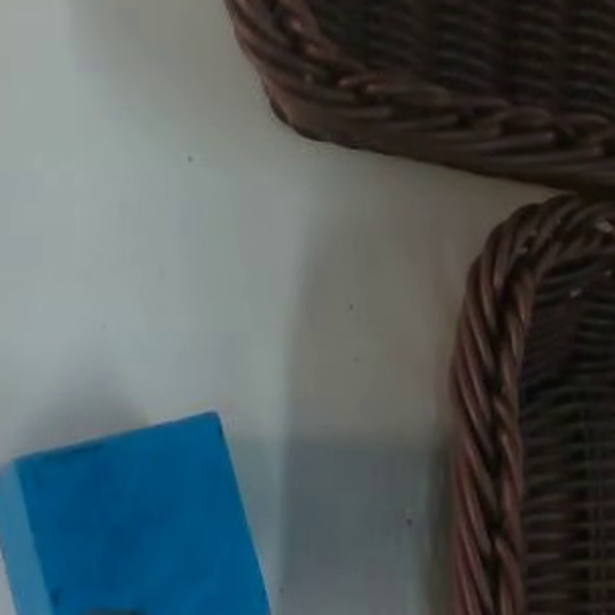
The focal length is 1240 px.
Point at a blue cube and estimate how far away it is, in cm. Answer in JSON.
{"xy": [124, 522], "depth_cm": 27.5}
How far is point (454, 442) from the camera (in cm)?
29.6
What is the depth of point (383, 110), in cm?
29.0
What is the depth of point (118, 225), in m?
0.341
